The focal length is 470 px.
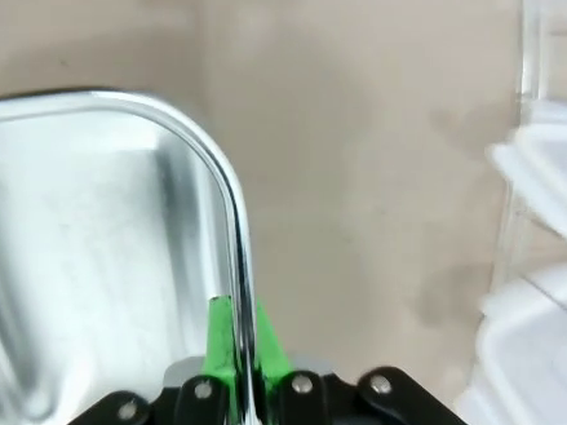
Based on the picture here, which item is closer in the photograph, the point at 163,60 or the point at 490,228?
the point at 163,60

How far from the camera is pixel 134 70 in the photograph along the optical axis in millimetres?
225

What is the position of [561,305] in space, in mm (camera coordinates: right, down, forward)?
(185, 59, 270)

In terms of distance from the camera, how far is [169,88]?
0.758 feet

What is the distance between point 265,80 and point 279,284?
0.395ft

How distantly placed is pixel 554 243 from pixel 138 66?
294 millimetres

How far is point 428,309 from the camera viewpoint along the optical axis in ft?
0.997

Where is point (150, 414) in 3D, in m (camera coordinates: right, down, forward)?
(-0.028, 0.044, 0.093)

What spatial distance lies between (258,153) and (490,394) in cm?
17.6

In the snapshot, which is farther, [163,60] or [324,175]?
[324,175]

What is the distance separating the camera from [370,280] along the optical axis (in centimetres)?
28.9

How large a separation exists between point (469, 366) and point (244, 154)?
23.5 cm

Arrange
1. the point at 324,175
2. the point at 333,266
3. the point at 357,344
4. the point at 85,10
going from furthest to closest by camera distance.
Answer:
the point at 357,344 → the point at 333,266 → the point at 324,175 → the point at 85,10

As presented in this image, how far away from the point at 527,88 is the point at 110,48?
0.240 meters

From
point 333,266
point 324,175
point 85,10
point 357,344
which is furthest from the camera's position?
point 357,344

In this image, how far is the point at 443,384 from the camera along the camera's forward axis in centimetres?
33.3

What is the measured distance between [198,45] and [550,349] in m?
0.262

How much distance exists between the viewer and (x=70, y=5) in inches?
8.14

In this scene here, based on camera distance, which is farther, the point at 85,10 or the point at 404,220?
the point at 404,220

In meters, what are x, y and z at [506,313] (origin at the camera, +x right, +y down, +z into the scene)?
(0.133, 0.058, 0.253)

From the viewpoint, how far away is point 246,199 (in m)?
0.259

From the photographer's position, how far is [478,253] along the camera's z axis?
294mm

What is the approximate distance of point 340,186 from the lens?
0.264 m
